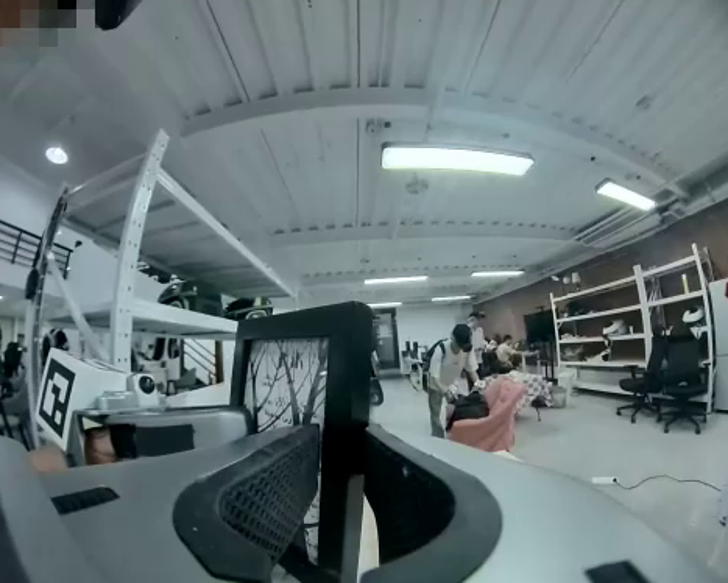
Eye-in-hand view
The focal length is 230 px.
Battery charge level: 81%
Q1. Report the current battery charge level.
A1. The battery charge level is 81%.

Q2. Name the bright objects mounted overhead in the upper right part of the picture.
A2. Ceiling lights

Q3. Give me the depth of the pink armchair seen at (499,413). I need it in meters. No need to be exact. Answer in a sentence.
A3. It's 1.7 meters away.

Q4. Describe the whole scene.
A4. This is a large indoor workspace with a pale ribbed ceiling, metal shelving and a light-coloured floor. Several people are in the background, one of them in a dark cap leaning over something pink. Black and grey gripper parts fill the foreground, with a dark-framed panel showing bare tree branches just behind them.

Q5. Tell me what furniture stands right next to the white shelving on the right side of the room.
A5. Black office chairs

